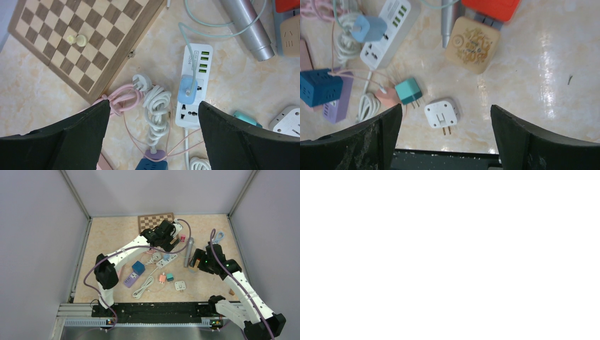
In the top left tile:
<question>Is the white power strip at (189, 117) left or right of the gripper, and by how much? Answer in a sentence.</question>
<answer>I'd say 7.1 centimetres right.</answer>
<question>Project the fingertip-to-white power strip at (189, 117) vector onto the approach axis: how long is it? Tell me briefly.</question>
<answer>6.0 centimetres more.</answer>
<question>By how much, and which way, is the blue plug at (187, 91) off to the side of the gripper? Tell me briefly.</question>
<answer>5.2 centimetres right, more or less.</answer>
